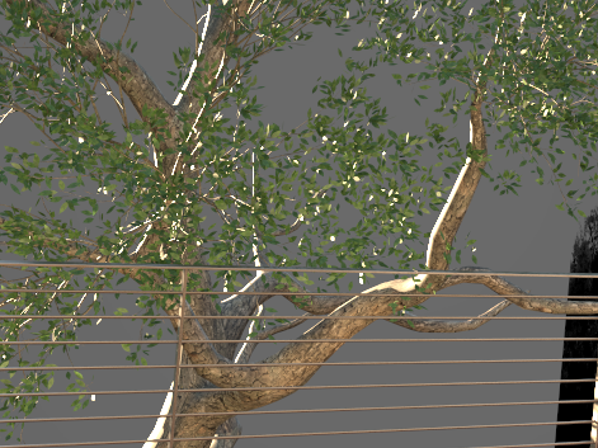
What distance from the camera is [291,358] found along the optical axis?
1114 centimetres

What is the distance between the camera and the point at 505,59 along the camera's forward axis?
6186 millimetres

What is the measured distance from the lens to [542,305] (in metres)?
11.7

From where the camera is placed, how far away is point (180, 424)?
38.9 feet

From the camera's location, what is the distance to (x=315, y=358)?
11.1m

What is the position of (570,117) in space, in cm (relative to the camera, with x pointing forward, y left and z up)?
(684, -168, 66)

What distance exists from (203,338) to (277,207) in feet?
13.0

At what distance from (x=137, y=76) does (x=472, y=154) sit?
4.79 m

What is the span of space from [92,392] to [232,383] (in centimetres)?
704

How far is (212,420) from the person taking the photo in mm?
11811

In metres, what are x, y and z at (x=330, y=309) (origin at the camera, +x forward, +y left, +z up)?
(13.82, -0.40, -1.02)

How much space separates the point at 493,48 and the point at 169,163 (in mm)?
4927

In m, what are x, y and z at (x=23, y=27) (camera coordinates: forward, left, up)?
(7.32, 1.68, 1.23)

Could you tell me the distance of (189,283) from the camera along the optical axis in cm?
678

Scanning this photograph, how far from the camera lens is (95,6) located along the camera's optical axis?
7598 mm

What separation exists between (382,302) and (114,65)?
3550 mm

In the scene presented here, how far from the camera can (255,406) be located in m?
11.5
